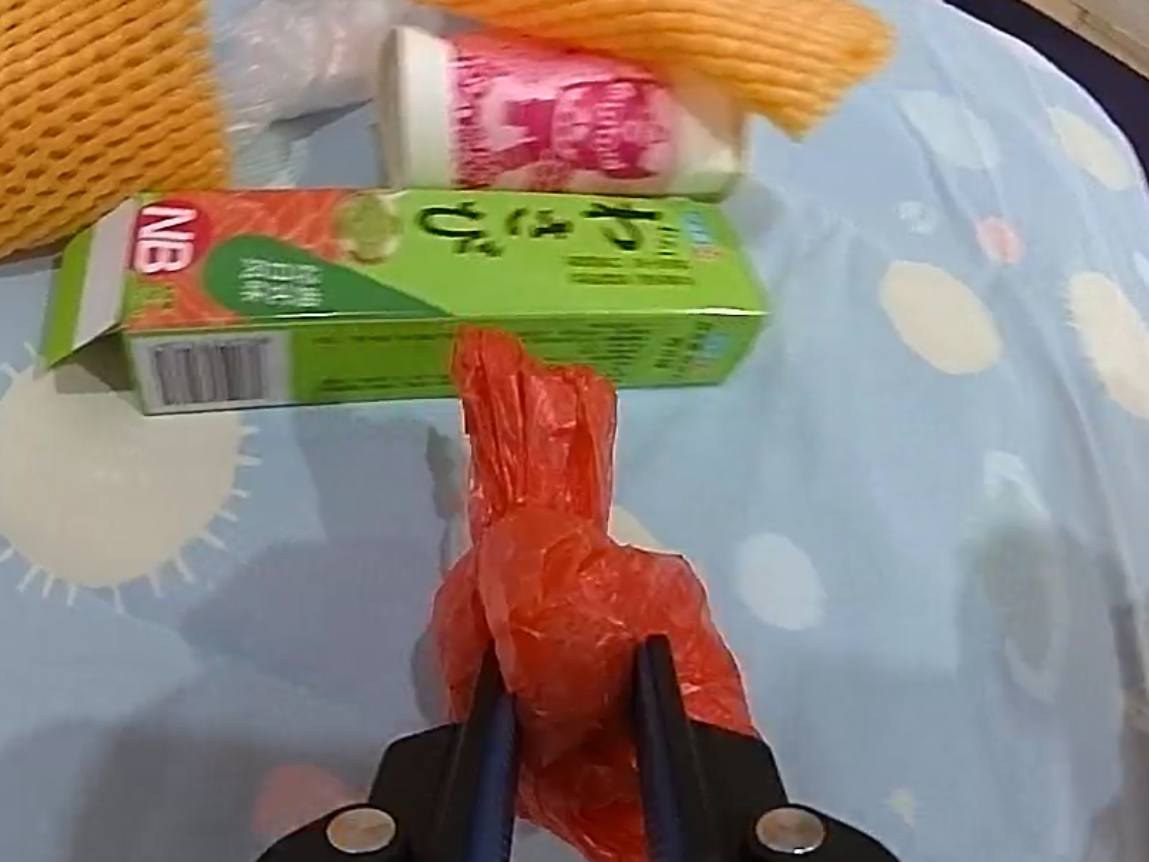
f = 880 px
Q1. What's the grasp width for the green box at (235, 297)? Use cm. Tell me briefly.
A1. Somewhere near 4.7 cm.

Q2. i need the depth for the green box at (235, 297)
Use cm. Tell me briefly.
A2. Approximately 17.1 cm.

